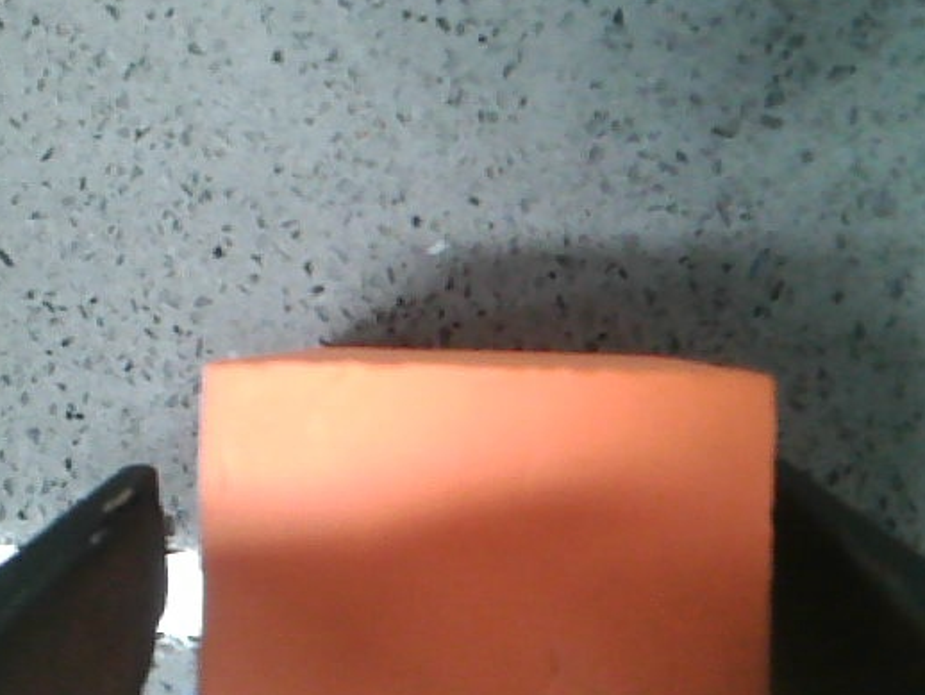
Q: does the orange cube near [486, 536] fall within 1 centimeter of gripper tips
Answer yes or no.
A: No.
